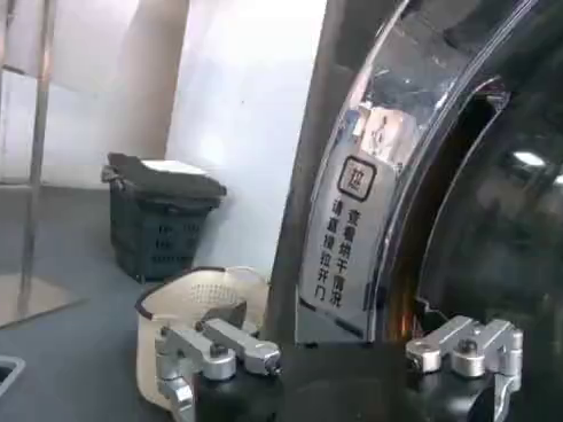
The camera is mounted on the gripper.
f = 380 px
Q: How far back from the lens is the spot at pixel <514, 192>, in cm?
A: Approximately 20.9 cm.
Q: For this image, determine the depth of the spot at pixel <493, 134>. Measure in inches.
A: Approximately 8.1 in.
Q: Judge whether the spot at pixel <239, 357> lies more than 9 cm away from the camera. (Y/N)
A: Y.
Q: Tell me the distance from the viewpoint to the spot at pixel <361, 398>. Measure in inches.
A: Approximately 4.8 in.
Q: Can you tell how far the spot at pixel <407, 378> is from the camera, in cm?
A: Approximately 13.0 cm.
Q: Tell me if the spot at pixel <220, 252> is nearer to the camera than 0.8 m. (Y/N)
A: N.
